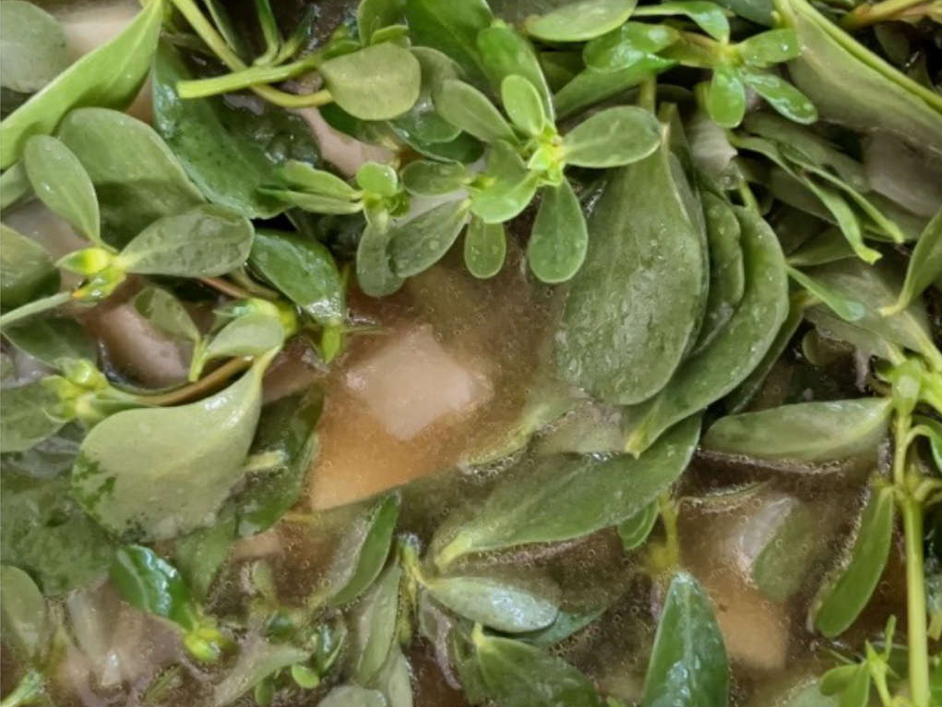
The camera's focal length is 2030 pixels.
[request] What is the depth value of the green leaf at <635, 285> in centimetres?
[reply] About 22.4 cm
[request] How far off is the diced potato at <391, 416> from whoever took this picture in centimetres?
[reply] About 24.7 cm
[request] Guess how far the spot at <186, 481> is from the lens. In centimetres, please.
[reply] About 23.3 cm
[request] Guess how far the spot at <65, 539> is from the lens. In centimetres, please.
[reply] About 23.9 cm
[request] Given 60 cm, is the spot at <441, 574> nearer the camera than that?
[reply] Yes
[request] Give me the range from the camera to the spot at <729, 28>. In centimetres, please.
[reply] About 22.3 cm
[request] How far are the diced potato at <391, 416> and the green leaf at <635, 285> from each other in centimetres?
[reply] About 4.1 cm
